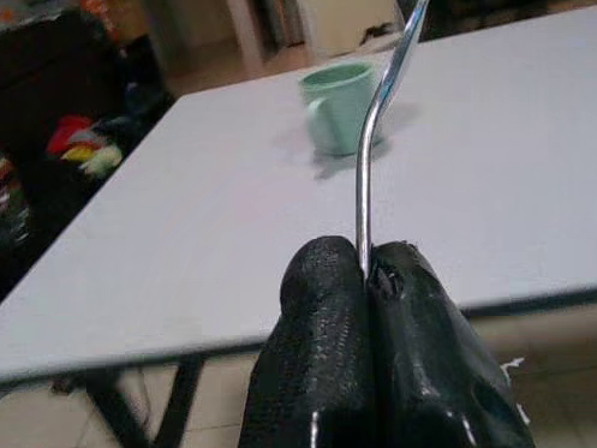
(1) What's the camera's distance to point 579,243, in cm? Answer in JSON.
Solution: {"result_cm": 30.8}
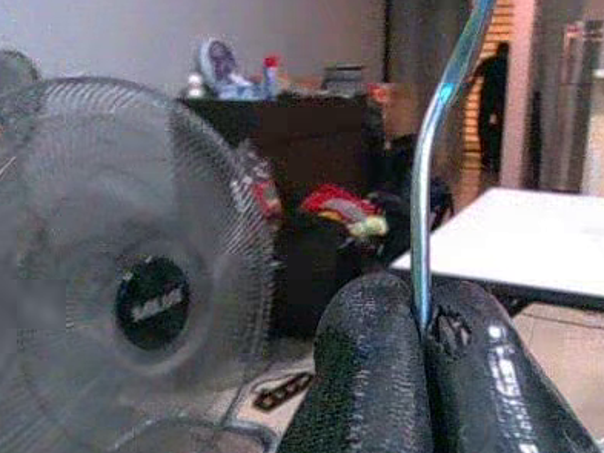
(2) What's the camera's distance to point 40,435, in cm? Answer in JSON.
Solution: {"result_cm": 58.2}
